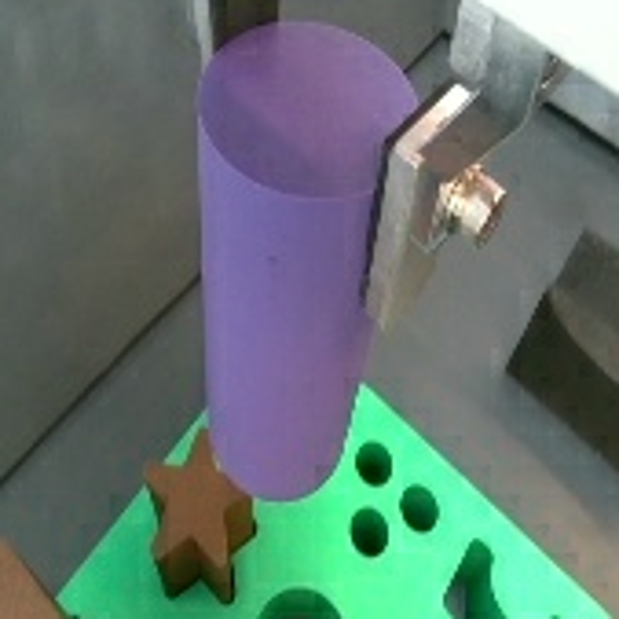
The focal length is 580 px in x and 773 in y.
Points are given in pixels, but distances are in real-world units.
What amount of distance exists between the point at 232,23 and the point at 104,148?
0.28 m

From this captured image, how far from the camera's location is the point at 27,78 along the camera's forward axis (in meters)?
0.36

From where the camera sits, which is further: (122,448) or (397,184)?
(122,448)

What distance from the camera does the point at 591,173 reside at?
0.54 metres

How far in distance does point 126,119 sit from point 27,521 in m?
0.22

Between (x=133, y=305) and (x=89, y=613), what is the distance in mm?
175

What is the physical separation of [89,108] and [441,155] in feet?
1.11

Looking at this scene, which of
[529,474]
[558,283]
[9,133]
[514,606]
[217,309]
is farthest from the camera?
[558,283]

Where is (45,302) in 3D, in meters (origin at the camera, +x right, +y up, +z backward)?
(-0.178, 0.004, -0.376)

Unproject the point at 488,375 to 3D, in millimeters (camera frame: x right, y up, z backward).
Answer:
(133, -37, -433)

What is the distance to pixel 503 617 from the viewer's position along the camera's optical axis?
0.31m

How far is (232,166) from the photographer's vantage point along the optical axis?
0.12 m

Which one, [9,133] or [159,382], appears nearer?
[9,133]

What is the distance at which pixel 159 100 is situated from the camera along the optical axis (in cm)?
41.9

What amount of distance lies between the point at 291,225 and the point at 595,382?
32.6 centimetres

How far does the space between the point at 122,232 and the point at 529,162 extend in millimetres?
365

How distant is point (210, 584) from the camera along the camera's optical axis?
0.29 meters

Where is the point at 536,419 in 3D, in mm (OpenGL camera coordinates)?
(162, -59, -419)

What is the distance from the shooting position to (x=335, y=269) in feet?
0.43

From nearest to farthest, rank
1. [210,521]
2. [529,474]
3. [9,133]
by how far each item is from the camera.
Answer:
[210,521] → [9,133] → [529,474]

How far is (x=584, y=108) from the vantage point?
0.55m

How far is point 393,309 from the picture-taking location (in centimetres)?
13.6

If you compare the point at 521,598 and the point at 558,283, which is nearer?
the point at 521,598
